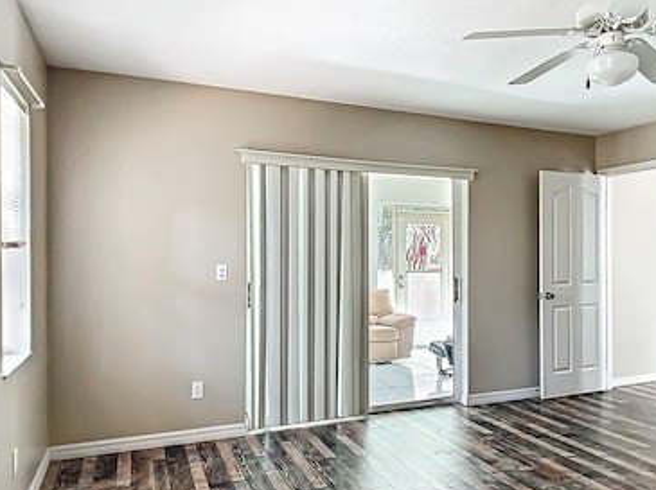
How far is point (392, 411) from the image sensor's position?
515 cm

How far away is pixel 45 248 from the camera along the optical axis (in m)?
4.19

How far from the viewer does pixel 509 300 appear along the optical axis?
5516 millimetres

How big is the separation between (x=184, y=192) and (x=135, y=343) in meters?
1.09

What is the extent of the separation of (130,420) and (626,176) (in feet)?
16.4

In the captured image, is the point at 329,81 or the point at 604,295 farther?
the point at 604,295

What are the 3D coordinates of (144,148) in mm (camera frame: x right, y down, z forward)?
(-1232, -669, 4464)

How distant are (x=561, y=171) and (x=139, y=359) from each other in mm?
4037

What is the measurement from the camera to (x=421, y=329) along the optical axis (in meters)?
8.37

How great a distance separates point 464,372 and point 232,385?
2027 mm

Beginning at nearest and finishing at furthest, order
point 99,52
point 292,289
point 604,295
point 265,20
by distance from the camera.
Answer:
1. point 265,20
2. point 99,52
3. point 292,289
4. point 604,295

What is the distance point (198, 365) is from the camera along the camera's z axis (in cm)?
457

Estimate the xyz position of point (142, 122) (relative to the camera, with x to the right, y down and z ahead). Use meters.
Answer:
(-1.25, -0.84, 4.47)

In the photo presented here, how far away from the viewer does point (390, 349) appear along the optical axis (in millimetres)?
7473

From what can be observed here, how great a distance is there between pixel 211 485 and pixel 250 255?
5.53ft

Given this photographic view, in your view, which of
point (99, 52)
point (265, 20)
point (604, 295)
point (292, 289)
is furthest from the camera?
point (604, 295)

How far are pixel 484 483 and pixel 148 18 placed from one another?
3.14 metres

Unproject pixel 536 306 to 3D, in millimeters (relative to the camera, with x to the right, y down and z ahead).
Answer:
(1983, 582, 5609)

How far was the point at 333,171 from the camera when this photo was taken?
4.88 meters

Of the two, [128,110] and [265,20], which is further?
[128,110]

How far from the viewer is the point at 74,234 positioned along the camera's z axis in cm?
433

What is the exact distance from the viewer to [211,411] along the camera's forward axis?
15.1 feet

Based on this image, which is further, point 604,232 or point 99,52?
point 604,232
